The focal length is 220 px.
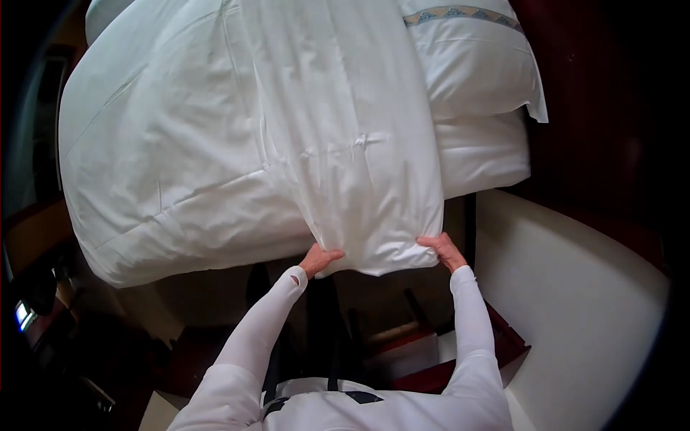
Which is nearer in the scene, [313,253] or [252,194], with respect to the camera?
[252,194]

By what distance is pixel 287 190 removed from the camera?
0.47 meters

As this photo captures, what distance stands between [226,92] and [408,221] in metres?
0.51

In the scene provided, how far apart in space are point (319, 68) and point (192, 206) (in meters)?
0.42

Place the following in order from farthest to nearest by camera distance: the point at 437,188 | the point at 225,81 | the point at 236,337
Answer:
the point at 437,188 → the point at 225,81 → the point at 236,337

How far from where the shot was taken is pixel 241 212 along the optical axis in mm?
481

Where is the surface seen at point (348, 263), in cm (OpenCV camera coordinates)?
(2.5, 12.9, 59.5)

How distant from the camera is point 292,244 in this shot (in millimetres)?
686

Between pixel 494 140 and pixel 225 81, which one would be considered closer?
pixel 225 81

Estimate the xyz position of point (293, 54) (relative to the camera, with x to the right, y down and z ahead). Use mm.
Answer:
(-97, -336, 365)

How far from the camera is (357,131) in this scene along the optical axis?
1.423 ft

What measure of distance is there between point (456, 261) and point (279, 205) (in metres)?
0.43

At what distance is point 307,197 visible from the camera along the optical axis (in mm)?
479

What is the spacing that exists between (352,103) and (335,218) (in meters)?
0.26

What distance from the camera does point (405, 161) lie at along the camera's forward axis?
46.2cm

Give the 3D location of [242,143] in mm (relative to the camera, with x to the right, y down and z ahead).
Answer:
(-205, -153, 423)

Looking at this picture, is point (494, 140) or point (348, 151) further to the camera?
point (494, 140)

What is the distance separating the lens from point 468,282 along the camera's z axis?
40.9 centimetres

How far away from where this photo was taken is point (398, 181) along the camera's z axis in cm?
47.6

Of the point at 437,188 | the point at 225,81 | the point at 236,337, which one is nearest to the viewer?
the point at 236,337

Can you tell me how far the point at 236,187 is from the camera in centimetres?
44.2

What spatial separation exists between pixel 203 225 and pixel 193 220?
3.0 cm

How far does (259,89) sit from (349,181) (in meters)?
0.29
